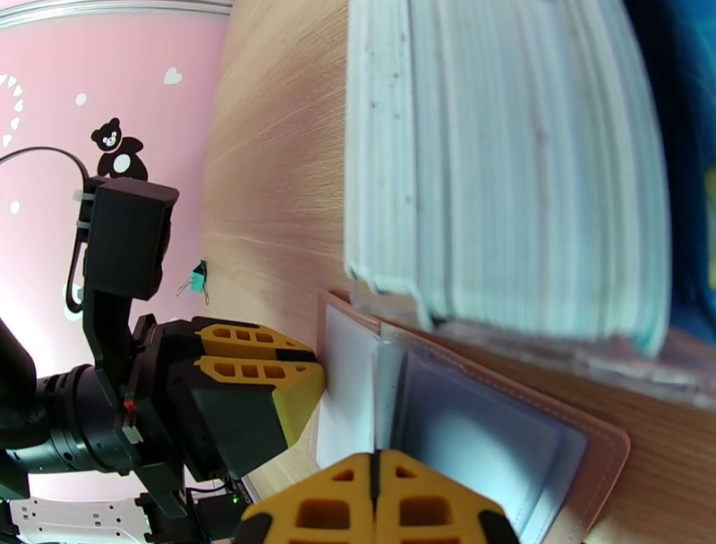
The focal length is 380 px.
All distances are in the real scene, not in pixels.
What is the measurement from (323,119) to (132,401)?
6.61 inches

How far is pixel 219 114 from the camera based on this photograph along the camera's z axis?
0.451 m

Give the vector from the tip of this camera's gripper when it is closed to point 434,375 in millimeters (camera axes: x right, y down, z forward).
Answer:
(20, -16, 36)

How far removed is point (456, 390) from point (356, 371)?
0.200 feet

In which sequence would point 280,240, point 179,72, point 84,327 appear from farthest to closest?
1. point 179,72
2. point 280,240
3. point 84,327

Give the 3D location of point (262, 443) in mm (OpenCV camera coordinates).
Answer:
(-48, 74, 155)

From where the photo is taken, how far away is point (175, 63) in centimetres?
51.2

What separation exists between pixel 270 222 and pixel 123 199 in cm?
15.0

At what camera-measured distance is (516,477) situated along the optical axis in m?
0.094

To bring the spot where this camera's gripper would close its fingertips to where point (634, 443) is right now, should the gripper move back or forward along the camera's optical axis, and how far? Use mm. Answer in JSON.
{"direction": "back", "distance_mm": 23}

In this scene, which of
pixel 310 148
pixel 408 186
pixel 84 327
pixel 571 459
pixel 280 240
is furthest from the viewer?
pixel 280 240

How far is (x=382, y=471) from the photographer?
0.255ft

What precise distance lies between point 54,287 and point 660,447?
2.451ft

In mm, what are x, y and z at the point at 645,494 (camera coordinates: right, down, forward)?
(70, 54, 61)

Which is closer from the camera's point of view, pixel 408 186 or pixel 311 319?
pixel 408 186

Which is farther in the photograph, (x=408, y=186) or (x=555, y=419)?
(x=555, y=419)

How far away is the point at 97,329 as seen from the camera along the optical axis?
0.402 ft

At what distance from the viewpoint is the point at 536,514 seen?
88 mm

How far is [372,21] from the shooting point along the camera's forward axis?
2.30 inches

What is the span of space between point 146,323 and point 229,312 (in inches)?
7.74

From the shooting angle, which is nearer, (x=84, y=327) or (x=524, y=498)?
(x=524, y=498)

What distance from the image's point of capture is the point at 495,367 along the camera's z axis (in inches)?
4.17

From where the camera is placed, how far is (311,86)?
20.6 centimetres

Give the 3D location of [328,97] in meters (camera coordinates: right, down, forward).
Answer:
(-0.022, -0.099, 0.187)

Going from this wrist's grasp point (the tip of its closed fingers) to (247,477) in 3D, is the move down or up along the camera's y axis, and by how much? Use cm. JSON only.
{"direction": "down", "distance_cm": 18.4}

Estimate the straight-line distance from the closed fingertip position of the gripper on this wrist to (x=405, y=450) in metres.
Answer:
0.053

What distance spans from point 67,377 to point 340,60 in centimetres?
22.6
